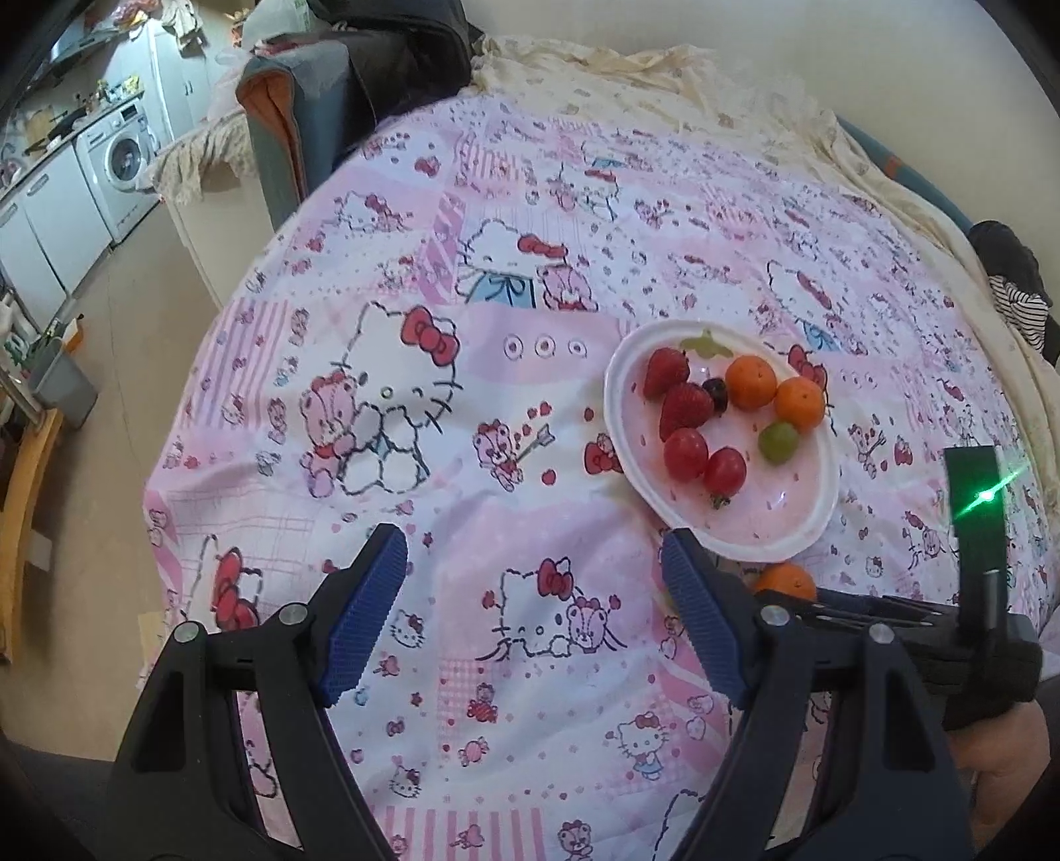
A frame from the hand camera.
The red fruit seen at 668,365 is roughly 1.2 inches across.
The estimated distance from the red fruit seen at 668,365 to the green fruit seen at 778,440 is 4.0 inches.
